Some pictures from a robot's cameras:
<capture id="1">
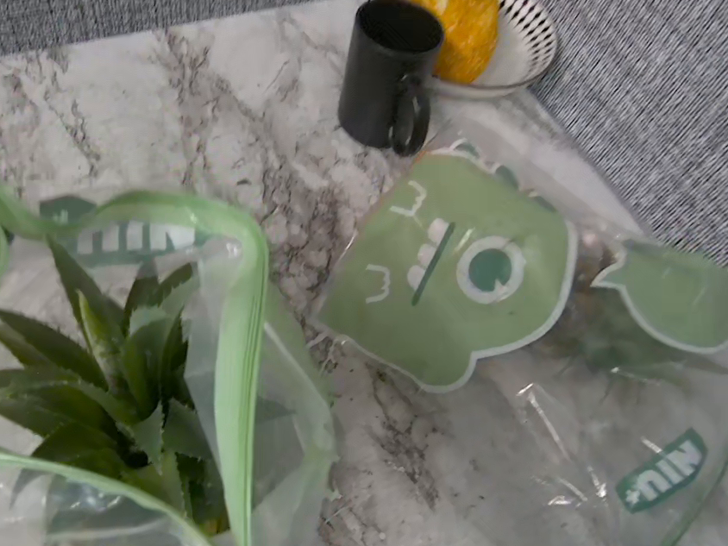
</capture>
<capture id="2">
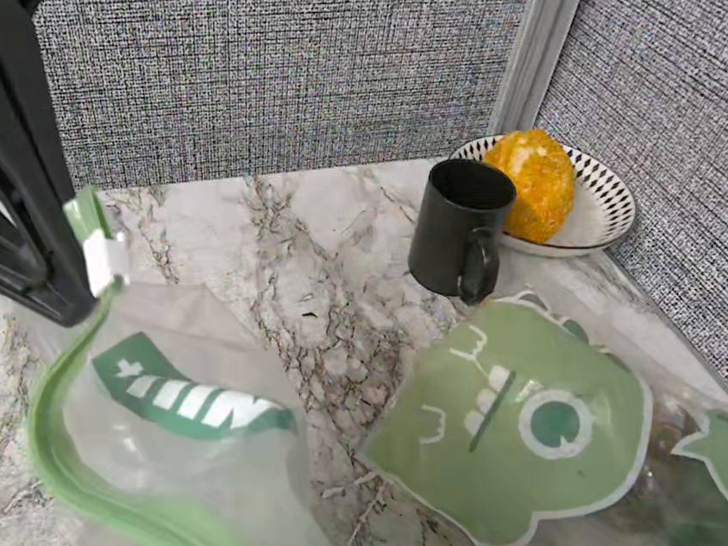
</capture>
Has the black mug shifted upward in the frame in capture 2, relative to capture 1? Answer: no
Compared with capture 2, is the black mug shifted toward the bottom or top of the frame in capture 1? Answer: top
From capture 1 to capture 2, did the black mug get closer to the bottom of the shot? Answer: yes
